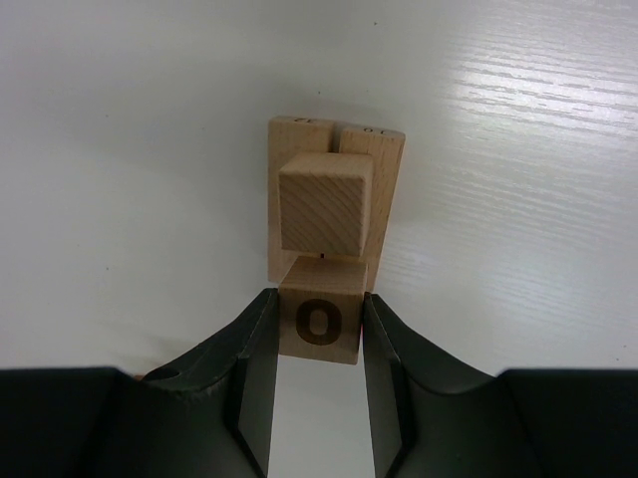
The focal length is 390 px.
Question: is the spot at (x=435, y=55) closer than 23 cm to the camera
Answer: Yes

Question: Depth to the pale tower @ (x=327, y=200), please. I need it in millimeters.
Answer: 130 mm

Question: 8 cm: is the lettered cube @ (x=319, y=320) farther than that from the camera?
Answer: Yes

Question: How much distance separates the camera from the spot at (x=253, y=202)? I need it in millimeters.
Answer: 182 mm

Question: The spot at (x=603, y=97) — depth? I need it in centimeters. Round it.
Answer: 14 cm

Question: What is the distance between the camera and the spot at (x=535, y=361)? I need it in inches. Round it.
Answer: 7 in

